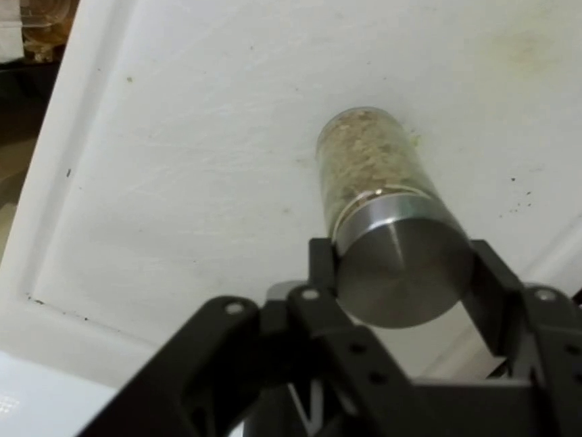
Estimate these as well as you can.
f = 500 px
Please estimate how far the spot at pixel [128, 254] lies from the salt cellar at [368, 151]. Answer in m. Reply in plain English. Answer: The distance is about 0.157 metres.
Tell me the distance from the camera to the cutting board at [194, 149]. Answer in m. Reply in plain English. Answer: 0.244 metres.
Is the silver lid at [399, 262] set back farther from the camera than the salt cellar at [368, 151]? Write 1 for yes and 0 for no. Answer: 0
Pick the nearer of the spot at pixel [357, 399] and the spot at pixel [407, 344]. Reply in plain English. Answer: The spot at pixel [357, 399] is closer.
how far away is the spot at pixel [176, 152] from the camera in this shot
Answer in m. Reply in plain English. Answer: Around 0.245 metres.
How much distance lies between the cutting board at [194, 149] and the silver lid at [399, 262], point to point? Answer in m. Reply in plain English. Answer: The distance is about 0.133 metres.
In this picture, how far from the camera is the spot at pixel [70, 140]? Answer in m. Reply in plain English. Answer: It's roughly 0.244 metres from the lens.
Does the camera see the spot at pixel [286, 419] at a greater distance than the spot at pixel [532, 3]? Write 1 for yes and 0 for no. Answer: 1
